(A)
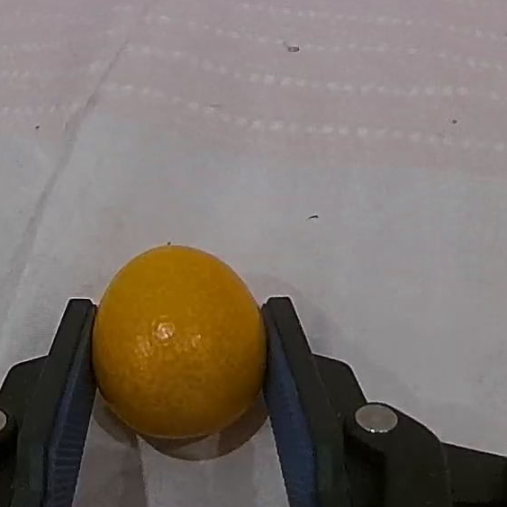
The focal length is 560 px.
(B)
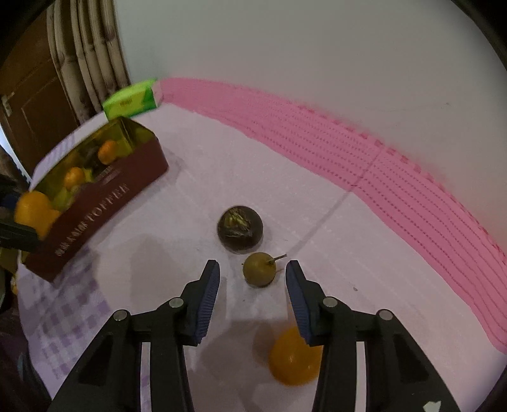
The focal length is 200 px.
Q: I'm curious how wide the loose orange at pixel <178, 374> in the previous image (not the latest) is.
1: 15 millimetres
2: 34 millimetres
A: 2
